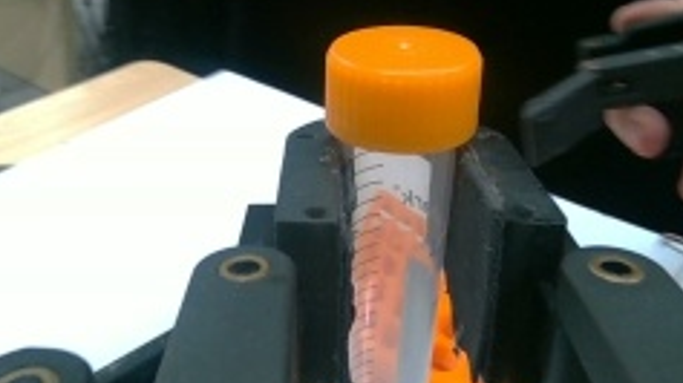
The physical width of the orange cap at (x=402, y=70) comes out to 2 cm.
